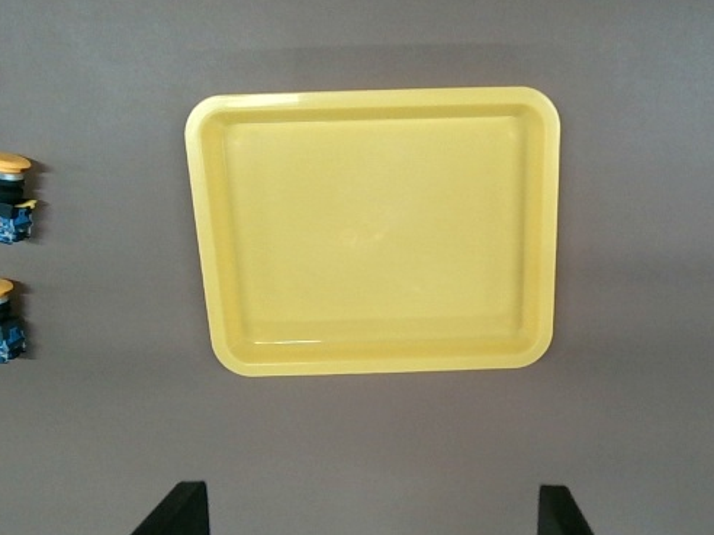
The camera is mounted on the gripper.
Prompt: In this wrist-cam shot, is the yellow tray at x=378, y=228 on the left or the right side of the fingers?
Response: Left.

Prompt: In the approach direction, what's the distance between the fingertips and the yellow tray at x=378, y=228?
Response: 39.2 cm.

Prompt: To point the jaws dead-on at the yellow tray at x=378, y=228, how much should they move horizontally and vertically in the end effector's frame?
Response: Left 2.3 cm; up 8.0 cm.

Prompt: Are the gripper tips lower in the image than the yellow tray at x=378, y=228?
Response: Yes.

